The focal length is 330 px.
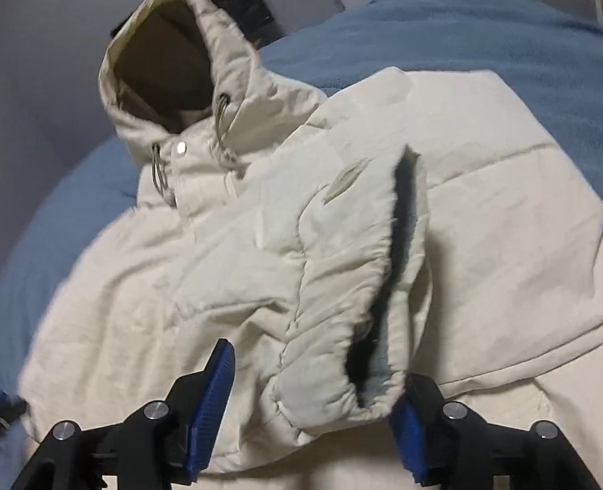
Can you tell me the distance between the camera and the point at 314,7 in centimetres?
122.9

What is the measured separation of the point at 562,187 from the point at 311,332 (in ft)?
0.507

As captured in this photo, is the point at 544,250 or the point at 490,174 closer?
the point at 544,250

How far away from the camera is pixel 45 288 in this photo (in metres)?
0.447

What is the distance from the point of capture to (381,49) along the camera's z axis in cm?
38.2

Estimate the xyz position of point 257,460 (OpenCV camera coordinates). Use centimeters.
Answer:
(-2.1, 9.8, 12.6)

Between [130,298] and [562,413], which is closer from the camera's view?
[562,413]

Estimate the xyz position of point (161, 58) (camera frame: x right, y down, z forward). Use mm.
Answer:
(-192, -260, 371)

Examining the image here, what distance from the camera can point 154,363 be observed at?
19.9cm

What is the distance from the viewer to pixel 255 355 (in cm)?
13.9

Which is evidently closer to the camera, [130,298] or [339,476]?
[339,476]

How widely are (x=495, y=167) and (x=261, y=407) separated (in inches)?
6.86

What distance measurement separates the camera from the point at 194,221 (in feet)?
0.988

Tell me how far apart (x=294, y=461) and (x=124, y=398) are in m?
0.141

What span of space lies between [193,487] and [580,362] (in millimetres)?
213

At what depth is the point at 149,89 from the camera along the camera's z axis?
0.391 m

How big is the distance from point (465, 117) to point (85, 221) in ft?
1.970

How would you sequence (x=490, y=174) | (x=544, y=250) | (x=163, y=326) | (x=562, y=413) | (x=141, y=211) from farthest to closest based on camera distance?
(x=141, y=211), (x=163, y=326), (x=490, y=174), (x=544, y=250), (x=562, y=413)

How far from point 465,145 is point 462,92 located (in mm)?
79

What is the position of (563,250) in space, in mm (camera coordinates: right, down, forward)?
(126, 0, 121)

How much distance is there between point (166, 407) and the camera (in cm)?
7.4

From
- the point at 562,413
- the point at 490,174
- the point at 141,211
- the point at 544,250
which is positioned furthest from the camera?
the point at 141,211

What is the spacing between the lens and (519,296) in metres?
0.124
